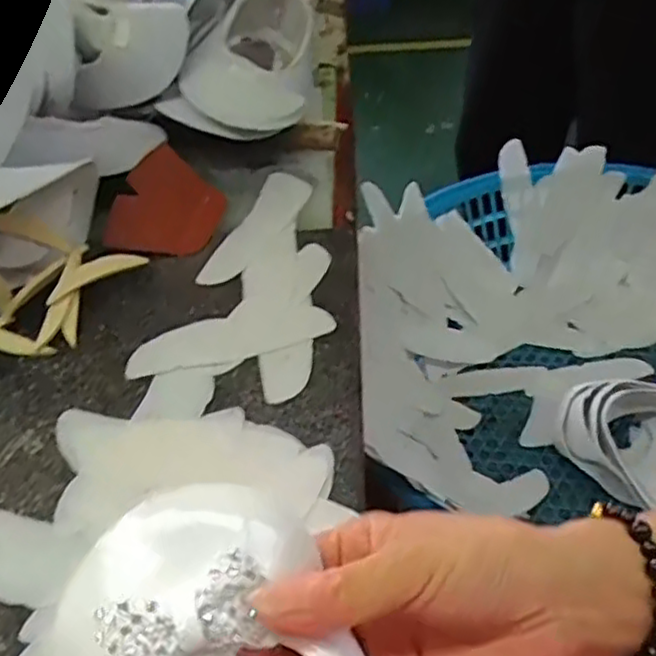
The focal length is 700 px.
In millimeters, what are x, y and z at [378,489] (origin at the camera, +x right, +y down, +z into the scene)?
(40, 127, 547)

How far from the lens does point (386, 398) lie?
709 millimetres

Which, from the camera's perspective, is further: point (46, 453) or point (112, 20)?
point (112, 20)

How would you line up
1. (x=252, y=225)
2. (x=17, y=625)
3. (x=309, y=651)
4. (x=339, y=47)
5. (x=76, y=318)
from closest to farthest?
1. (x=309, y=651)
2. (x=17, y=625)
3. (x=76, y=318)
4. (x=252, y=225)
5. (x=339, y=47)

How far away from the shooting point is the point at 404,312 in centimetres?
77.3

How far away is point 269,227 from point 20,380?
0.21 m

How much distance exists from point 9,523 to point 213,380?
140 mm

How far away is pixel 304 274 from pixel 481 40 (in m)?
0.75

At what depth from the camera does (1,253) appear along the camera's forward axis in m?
0.49

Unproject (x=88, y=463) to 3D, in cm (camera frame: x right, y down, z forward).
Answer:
(-14.0, 7.9, 40.7)

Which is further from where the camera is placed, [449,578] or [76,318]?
[76,318]

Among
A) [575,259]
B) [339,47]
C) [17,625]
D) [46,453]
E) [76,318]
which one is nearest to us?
[17,625]

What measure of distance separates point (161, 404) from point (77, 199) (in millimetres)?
189

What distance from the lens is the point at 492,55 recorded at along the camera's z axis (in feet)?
3.60

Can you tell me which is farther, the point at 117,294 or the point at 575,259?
the point at 575,259

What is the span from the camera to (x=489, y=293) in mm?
846

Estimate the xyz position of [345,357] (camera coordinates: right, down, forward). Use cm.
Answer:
(1.1, 1.9, 44.7)

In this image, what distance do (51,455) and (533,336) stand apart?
23.45 inches

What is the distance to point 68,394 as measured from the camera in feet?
1.47

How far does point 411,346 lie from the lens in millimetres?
775

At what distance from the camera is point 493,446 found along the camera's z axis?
727 millimetres

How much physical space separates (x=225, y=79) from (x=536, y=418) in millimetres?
452

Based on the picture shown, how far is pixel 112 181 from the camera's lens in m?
0.54
